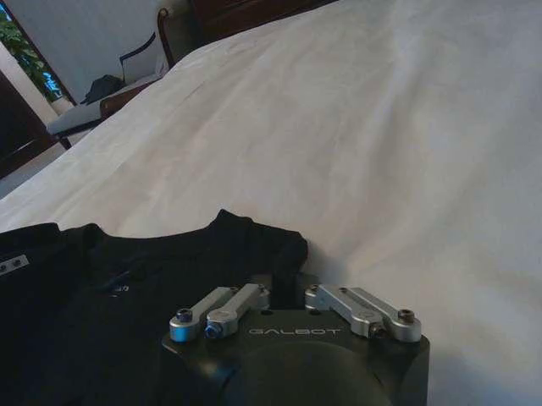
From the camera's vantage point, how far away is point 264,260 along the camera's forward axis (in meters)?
0.23

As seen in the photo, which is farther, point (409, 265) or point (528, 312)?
point (409, 265)

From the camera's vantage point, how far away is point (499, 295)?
0.15m

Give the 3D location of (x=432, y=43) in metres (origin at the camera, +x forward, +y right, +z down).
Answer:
(0.375, 0.189, -0.184)

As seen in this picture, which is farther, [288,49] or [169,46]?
[169,46]

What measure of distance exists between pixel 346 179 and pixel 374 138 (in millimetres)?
56

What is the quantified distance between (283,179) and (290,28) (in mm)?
751

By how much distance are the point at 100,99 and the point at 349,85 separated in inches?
133.08

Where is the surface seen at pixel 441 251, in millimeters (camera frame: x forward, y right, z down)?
(183, 97, 26)

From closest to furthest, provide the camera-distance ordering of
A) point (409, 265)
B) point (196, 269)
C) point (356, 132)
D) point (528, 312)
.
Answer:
point (528, 312), point (409, 265), point (196, 269), point (356, 132)

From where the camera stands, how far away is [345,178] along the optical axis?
263mm

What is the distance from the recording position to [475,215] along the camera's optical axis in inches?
7.46

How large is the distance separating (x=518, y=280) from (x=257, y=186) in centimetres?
19.9

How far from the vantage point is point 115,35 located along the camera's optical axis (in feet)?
10.91

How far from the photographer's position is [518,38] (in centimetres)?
30.7

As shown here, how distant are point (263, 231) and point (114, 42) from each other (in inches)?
153.27

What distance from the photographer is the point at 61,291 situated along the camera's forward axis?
27.3 cm

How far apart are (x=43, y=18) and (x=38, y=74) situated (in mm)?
1408

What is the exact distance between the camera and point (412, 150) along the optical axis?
255 mm

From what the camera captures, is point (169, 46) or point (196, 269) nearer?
point (196, 269)

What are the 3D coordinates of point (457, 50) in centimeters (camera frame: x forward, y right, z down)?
(33.9, 19.7, -16.0)

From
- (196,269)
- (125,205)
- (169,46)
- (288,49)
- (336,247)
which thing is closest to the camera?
(336,247)

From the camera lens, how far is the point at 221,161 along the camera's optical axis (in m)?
0.37
